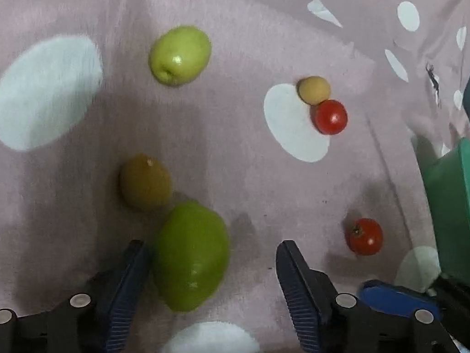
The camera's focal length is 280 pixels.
<question>At a 4 cm opening, is the small brown fruit near 145,182 narrow enough for the gripper fingers?</question>
<answer>yes</answer>
<question>The large green fruit near 191,256 stays put while the polka-dot cloth near 171,144 is moved to it. Is that move closer to the camera or farther from the camera?</question>
<answer>closer</answer>
<question>To bring the large green fruit near 191,256 over to the small brown fruit near 145,182, does the robot need to move it down or up in the image?</question>
<answer>up</answer>
<question>what's the camera-frame offset from the small brown fruit near 145,182 to the polka-dot cloth near 171,144 (left/right, up/down, forward/back)? Answer in cm. A rough figure will do.</question>
<answer>1 cm right, 2 cm up, 4 cm forward</answer>
